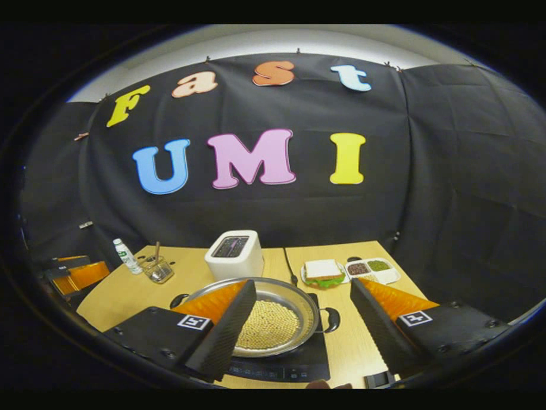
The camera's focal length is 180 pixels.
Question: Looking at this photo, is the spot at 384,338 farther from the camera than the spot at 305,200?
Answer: no

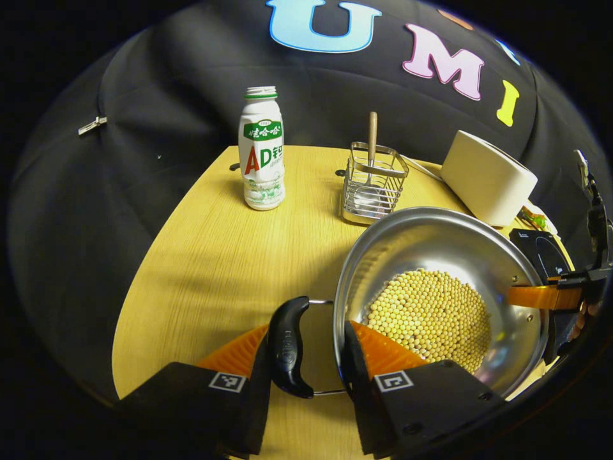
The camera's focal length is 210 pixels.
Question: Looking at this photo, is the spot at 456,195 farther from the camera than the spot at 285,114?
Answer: no

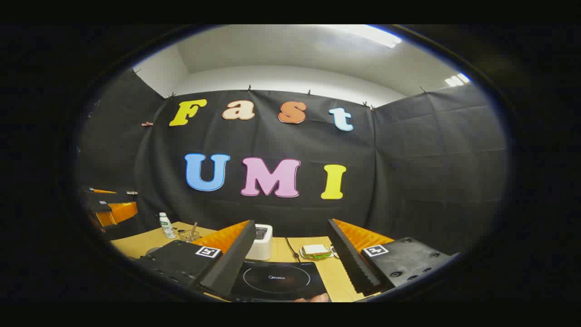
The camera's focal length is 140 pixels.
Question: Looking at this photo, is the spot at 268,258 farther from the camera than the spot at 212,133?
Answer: no

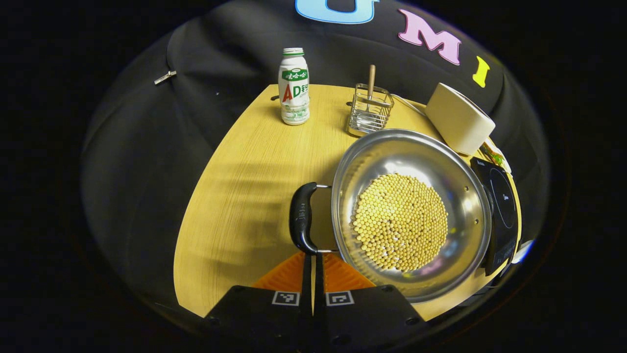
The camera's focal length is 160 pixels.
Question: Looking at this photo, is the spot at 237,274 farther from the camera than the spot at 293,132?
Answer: no

